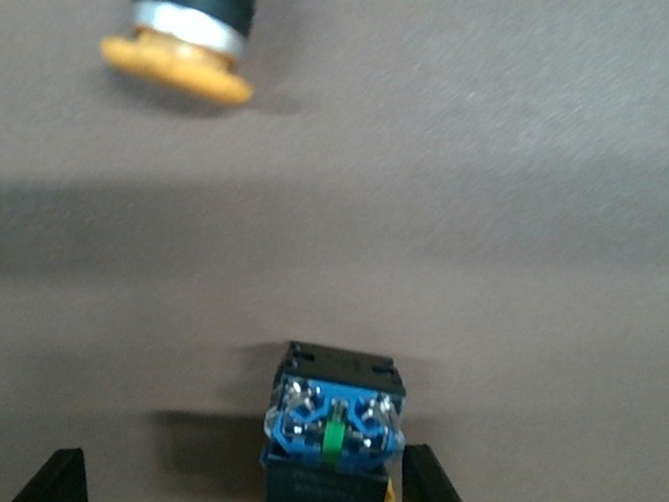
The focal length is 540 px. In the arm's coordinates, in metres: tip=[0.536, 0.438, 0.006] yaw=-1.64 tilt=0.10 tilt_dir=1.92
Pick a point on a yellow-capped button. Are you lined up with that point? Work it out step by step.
Yellow-capped button: at (330, 462)
Going straight down, the gripper lands at: (248, 444)
Error right in the picture ≈ 0.025 m
Error up in the picture ≈ 0.009 m, after correcting for the viewing angle (in raw pixels, the point is below the landing spot)
Picture right, in the arm's axes = (cos(yaw), sin(yaw)) = (cos(-1.64), sin(-1.64)) = (-0.069, -0.998)
Picture up, in the arm's axes = (-sin(yaw), cos(yaw)) = (0.998, -0.069)
Move = error right × picture right + error up × picture up = 0.025 × (-0.069, -0.998) + 0.009 × (0.998, -0.069) = (0.007, -0.026) m
Goal = tip + move = (0.536, 0.438) + (0.007, -0.026) = (0.543, 0.412) m
Distance to move = √(0.007² + (-0.026)²) = 0.027 m
Lined up (within 0.02 m)? 0.027 ≥ 0.02, so no
